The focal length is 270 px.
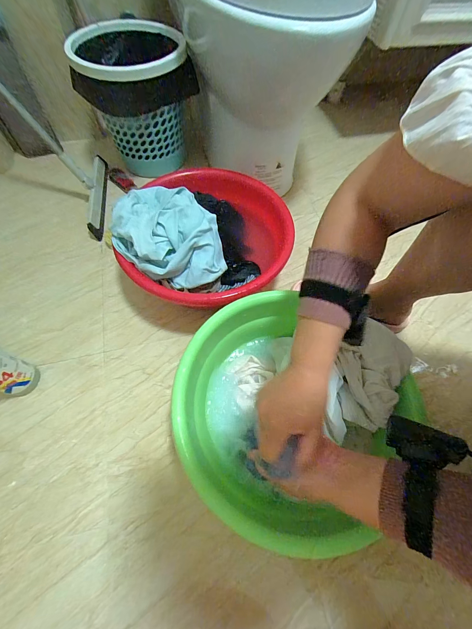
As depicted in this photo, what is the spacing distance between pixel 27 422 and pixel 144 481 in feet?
0.80

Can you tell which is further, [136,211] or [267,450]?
[136,211]

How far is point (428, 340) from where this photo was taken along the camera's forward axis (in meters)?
0.59

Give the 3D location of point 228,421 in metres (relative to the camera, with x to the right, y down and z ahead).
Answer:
(-0.012, 0.190, 0.481)

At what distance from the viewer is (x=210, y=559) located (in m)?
0.42

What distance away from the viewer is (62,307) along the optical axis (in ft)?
2.00

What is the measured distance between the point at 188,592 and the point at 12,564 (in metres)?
0.26

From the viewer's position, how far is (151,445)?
18.97 inches

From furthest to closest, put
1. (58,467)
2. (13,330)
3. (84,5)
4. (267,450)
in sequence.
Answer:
(84,5) > (13,330) > (58,467) > (267,450)

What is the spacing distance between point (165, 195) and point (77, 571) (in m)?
0.63

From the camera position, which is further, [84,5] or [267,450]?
[84,5]

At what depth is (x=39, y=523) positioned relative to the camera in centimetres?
42.4

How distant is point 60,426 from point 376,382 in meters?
0.54

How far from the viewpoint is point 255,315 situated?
0.50 m

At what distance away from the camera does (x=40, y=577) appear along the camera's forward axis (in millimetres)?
396

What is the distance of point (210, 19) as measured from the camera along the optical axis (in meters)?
0.45

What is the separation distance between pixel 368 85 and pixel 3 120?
995 millimetres

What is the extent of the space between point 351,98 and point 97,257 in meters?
0.82

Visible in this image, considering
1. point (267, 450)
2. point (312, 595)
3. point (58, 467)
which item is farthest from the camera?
point (58, 467)

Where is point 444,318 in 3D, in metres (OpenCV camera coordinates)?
(0.477, 0.010, 0.617)

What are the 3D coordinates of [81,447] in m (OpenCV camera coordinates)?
(-0.273, 0.234, 0.476)

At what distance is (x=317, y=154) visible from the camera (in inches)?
33.85

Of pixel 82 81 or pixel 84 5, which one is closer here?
pixel 82 81
